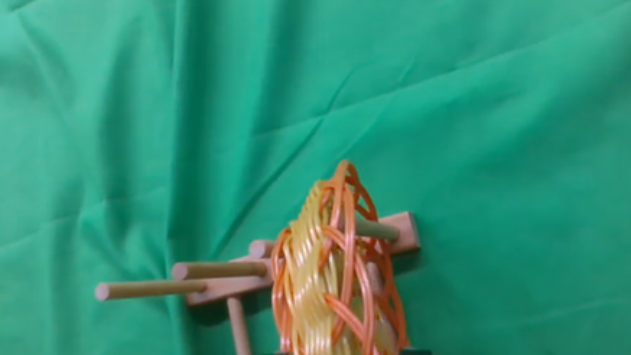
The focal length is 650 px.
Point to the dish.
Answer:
[329, 287]

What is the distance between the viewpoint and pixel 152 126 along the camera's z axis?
47.6 centimetres

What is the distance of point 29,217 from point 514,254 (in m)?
0.359

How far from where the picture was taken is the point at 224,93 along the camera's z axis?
1.491ft

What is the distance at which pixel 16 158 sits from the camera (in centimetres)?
52.1

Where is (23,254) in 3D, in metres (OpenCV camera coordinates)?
(-0.218, 0.058, 0.507)

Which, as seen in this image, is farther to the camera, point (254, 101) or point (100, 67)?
point (100, 67)

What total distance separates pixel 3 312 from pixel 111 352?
10.2 cm

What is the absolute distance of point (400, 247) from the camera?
1.251 ft

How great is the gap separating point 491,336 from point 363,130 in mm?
147

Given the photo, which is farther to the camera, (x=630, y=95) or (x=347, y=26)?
(x=347, y=26)

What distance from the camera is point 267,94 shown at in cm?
44.1

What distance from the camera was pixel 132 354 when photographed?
1.512ft

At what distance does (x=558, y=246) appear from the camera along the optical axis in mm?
359

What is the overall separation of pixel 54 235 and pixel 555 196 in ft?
1.171

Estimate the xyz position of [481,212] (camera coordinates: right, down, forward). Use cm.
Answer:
(9.7, 2.1, 37.7)

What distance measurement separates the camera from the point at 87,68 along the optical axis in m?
0.504

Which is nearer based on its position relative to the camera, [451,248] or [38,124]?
[451,248]
